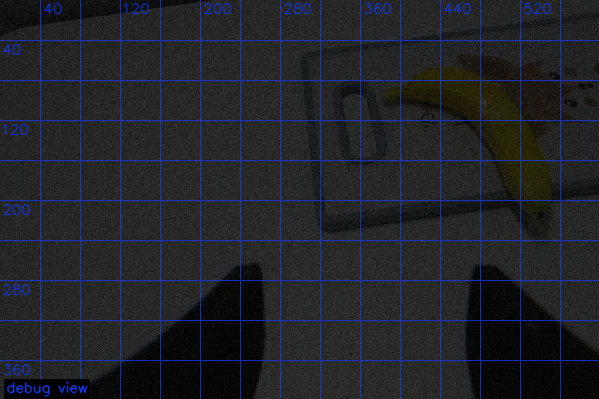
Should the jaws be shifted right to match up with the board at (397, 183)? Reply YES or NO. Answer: YES
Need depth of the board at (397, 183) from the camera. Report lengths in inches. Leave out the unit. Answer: 17.7
